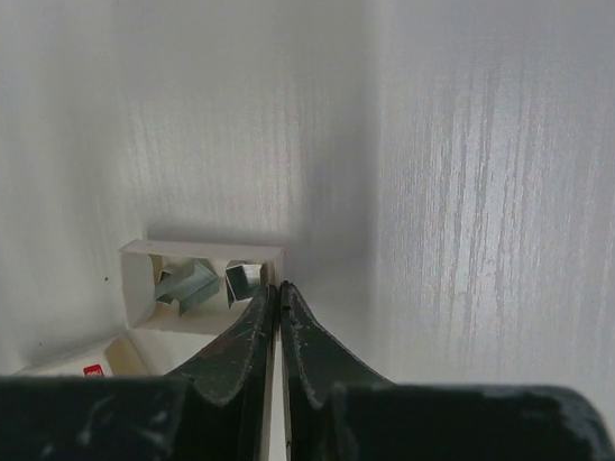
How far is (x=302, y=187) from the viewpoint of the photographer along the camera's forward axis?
0.144 m

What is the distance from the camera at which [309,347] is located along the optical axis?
3.62 inches

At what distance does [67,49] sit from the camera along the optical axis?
14.1 centimetres

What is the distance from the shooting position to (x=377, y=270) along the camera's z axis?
149 mm

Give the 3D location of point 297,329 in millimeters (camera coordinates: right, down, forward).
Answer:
(-2, 23, 103)

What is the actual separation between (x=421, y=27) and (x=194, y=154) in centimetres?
7.9

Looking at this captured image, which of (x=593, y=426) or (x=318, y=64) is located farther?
(x=318, y=64)

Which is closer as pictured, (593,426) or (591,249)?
(593,426)

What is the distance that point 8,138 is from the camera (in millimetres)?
154

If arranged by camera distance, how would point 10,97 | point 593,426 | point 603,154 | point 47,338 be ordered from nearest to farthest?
point 593,426, point 603,154, point 10,97, point 47,338

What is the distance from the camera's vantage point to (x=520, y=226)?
13.8 centimetres

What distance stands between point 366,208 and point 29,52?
124 millimetres

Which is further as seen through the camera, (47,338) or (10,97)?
(47,338)

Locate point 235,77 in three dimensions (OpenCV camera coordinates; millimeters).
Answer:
(-23, -48, 137)

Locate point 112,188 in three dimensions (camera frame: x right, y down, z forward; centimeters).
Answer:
(-6.9, -1.5, 15.4)

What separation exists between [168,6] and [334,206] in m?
0.081

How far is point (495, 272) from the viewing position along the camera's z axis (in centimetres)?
14.3

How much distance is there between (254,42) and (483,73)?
0.221 ft

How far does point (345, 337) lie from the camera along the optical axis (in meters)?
0.158

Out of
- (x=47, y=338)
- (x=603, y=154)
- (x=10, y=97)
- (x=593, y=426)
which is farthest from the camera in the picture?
(x=47, y=338)

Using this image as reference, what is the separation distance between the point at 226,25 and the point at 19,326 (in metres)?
0.149

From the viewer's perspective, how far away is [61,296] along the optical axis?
0.562 feet

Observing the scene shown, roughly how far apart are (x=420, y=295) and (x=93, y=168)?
122 millimetres
